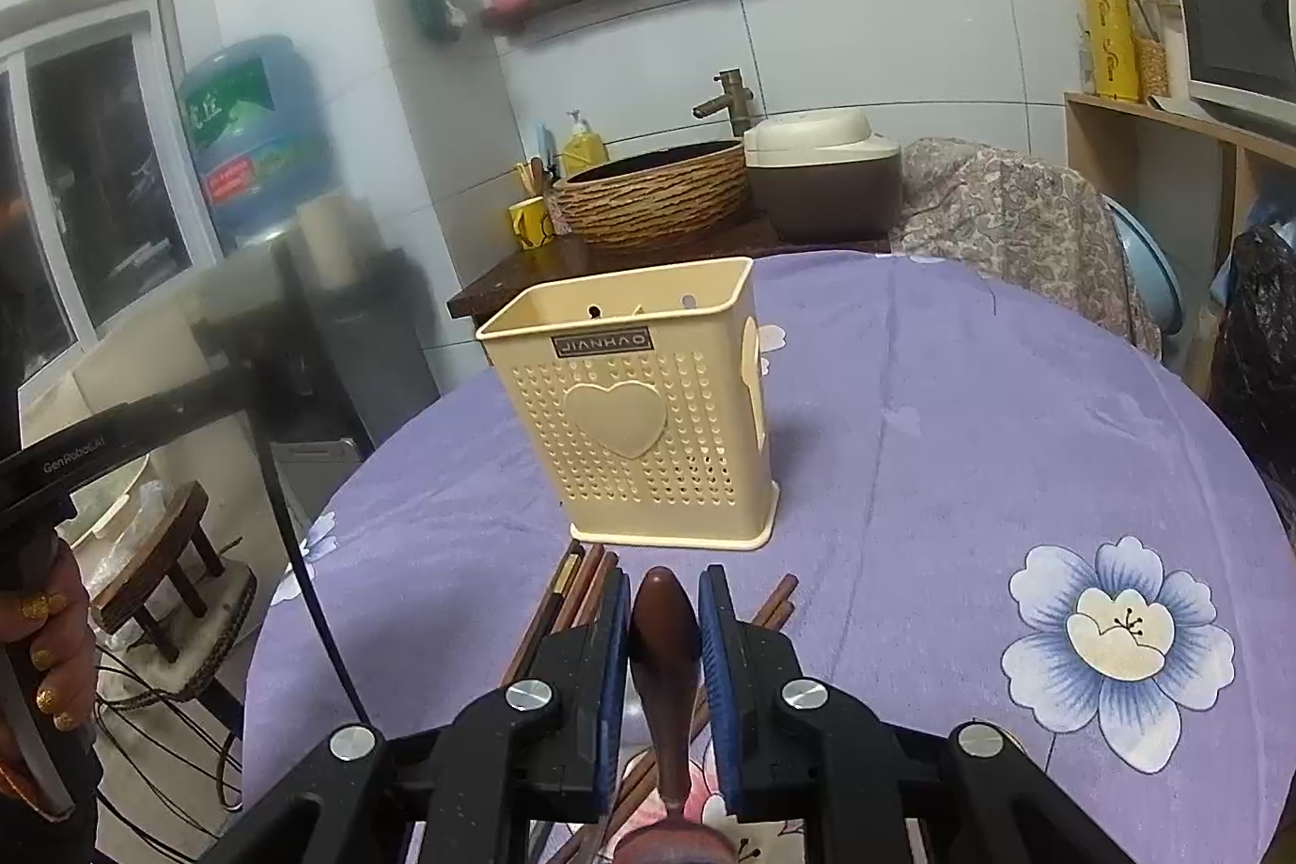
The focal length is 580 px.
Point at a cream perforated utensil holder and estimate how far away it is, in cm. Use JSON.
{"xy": [653, 433], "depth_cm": 29.7}
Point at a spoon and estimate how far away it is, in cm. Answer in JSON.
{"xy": [667, 678], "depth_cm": 10.6}
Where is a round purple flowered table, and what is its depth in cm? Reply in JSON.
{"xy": [944, 443], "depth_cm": 35.9}
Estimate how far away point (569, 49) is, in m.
1.082
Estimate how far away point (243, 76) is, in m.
0.665
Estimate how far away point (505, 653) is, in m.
0.302
